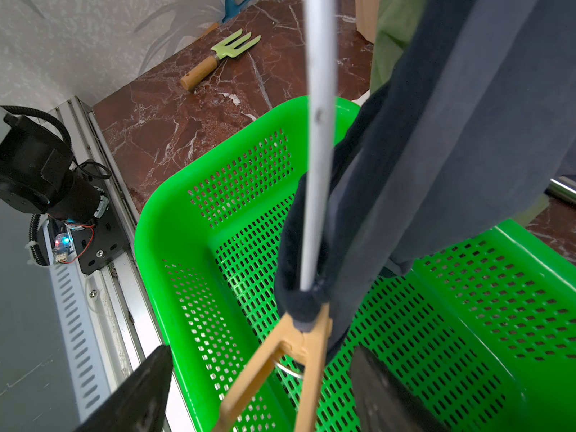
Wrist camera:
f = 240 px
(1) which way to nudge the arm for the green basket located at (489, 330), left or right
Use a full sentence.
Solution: Horizontally, the green basket is offset from the gripper to the right.
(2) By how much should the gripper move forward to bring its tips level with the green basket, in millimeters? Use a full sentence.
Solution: The approach depth from the fingertips to the green basket is about 94 mm.
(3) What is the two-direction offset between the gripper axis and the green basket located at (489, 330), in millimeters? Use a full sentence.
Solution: The in-plane displacement from the gripper axis to the green basket located at (489, 330) amounts to 208 mm to the right and 96 mm down.
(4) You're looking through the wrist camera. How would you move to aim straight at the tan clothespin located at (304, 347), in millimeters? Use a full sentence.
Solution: The horizontal and vertical correction to target the tan clothespin located at (304, 347) is 16 mm to the right and 8 mm up.
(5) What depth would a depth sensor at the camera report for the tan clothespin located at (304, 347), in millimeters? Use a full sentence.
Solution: Relative to the camera, the tan clothespin located at (304, 347) sits at a depth of 90 mm.
